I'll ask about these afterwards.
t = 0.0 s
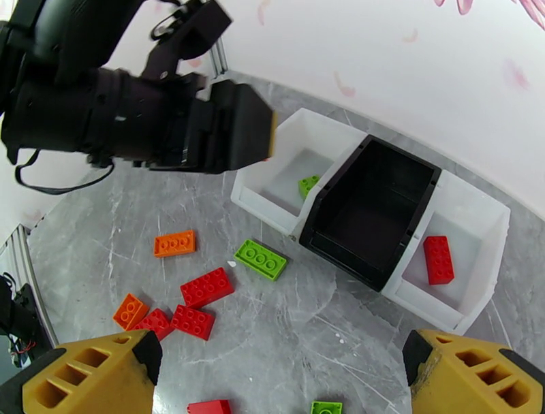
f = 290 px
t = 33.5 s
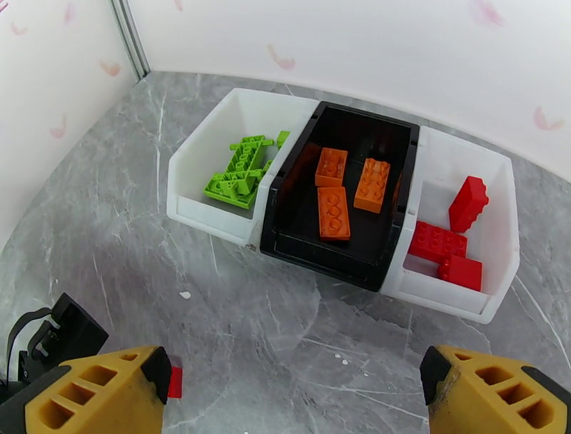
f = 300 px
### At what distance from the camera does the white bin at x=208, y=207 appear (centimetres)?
30.2 cm

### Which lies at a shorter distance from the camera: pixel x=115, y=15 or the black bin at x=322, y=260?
the black bin at x=322, y=260

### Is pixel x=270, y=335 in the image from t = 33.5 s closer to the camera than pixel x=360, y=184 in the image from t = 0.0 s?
yep

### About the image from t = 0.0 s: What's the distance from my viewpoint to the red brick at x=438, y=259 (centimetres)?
32.2 cm

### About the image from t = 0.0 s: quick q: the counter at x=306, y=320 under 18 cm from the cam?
nope

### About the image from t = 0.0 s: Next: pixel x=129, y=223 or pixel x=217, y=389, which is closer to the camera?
pixel x=217, y=389

